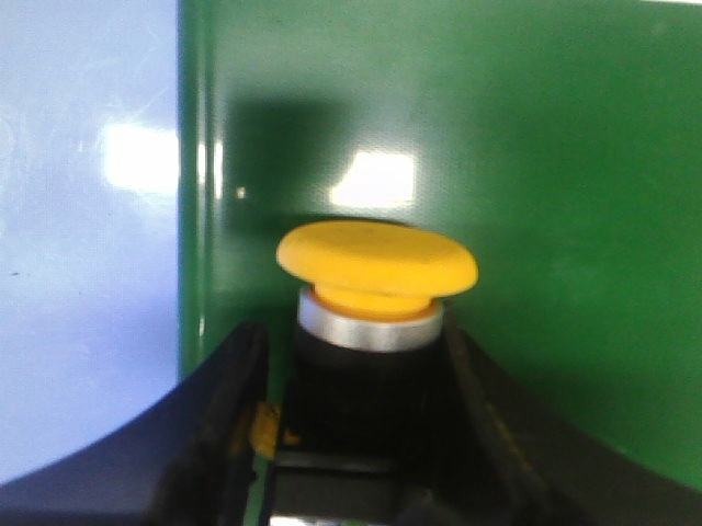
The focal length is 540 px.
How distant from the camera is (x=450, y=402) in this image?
9.9 centimetres

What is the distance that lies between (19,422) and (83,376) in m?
0.023

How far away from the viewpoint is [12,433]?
0.152 m

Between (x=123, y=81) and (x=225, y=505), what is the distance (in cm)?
10.4

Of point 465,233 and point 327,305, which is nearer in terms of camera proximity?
point 327,305

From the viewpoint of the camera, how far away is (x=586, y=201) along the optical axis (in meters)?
0.137

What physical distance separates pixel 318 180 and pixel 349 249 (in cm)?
2.9

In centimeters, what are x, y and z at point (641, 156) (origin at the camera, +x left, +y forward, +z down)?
(-7.3, 13.7, -2.1)

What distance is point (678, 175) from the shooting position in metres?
0.139

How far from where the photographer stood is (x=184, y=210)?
0.131 metres

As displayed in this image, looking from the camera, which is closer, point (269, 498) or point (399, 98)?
point (269, 498)

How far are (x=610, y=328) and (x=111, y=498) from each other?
0.416 feet

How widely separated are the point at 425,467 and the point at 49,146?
0.120 meters

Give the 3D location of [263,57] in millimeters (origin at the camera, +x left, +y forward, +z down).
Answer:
(20, 125, -42)

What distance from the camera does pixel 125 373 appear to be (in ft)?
0.496

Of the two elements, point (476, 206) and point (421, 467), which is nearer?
point (421, 467)

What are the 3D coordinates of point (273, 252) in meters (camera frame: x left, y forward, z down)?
(0.019, 0.132, 0.003)

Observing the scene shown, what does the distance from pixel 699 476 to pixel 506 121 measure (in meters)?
0.114

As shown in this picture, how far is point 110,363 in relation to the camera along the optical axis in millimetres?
150

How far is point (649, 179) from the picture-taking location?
0.138 m

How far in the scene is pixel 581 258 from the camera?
0.139 metres
